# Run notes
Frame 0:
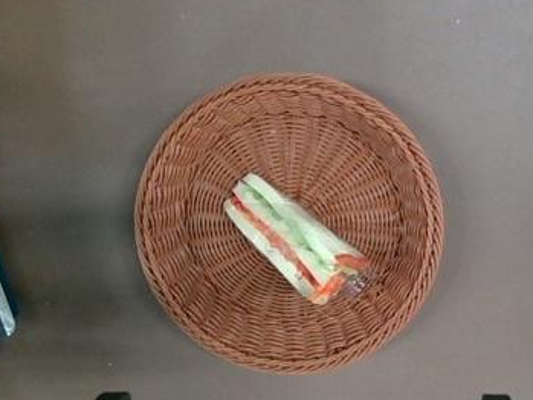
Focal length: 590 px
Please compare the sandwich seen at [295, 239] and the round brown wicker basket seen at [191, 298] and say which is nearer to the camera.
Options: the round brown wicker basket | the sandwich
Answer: the sandwich
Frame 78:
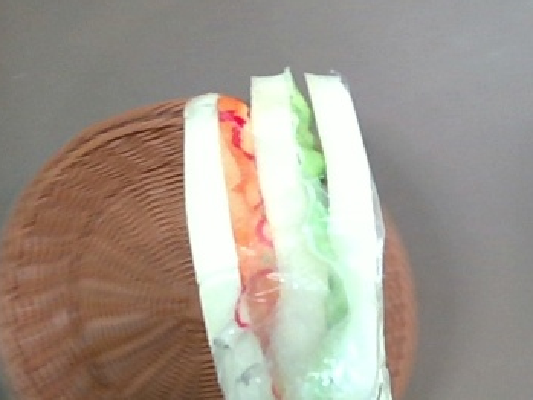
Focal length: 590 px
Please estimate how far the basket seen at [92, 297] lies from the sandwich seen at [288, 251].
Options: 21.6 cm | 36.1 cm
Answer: 36.1 cm
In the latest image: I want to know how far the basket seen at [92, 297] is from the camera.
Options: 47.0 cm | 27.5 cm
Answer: 47.0 cm
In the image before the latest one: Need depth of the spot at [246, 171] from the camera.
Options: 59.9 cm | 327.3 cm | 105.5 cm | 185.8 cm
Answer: 59.9 cm
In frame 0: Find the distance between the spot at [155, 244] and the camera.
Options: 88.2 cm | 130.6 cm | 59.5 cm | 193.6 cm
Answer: 59.5 cm
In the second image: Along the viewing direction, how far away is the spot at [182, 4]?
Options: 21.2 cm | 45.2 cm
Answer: 45.2 cm
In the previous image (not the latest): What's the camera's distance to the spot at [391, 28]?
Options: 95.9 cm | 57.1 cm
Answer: 57.1 cm
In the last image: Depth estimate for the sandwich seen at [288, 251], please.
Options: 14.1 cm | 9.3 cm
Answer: 14.1 cm
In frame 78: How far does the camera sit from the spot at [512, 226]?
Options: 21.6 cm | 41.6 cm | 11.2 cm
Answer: 41.6 cm
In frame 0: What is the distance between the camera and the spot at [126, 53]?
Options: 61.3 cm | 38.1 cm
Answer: 61.3 cm
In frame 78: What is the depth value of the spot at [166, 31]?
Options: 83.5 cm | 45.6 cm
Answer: 45.6 cm
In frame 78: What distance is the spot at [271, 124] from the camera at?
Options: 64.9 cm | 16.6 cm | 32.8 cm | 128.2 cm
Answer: 16.6 cm
